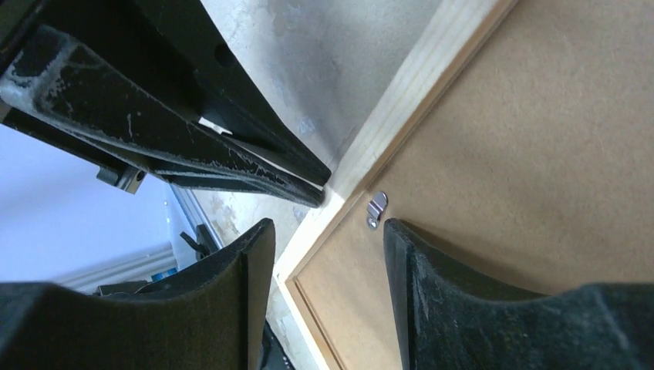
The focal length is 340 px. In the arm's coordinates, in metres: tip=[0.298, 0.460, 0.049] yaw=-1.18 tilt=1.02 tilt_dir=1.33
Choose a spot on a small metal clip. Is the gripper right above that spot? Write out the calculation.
Small metal clip: at (378, 204)
Going straight down, the gripper lands at: (368, 211)
Gap right in the image ≈ 0.007 m
Gap up in the image ≈ 0.006 m
Image right, in the arm's axes = (cos(yaw), sin(yaw)) = (cos(-1.18), sin(-1.18)) = (0.381, -0.925)
Image up, in the arm's axes = (-sin(yaw), cos(yaw)) = (0.925, 0.381)
Move = gap right * image right + gap up * image up = 0.007 * (0.381, -0.925) + 0.006 * (0.925, 0.381) = (0.008, -0.004) m
New position = tip + move = (0.298, 0.460) + (0.008, -0.004) = (0.306, 0.456) m
Length of the move = sqrt(0.008^2 + (-0.004)^2) = 0.009 m
Lined up (within 0.02 m)? 0.009 < 0.02, so yes
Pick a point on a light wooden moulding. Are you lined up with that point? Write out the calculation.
Light wooden moulding: at (464, 22)
Going straight down, the gripper lands at: (368, 211)
Gap right in the image ≈ 0.046 m
Gap up in the image ≈ 0.078 m
Image right, in the arm's axes = (cos(yaw), sin(yaw)) = (cos(-1.18), sin(-1.18)) = (0.381, -0.925)
Image up, in the arm's axes = (-sin(yaw), cos(yaw)) = (0.925, 0.381)
Move = gap right * image right + gap up * image up = 0.046 * (0.381, -0.925) + 0.078 * (0.925, 0.381) = (0.090, -0.013) m
New position = tip + move = (0.298, 0.460) + (0.090, -0.013) = (0.388, 0.447) m
Length of the move = sqrt(0.090^2 + (-0.013)^2) = 0.091 m
Lined up (within 0.02 m)? 0.091 >= 0.02, so no
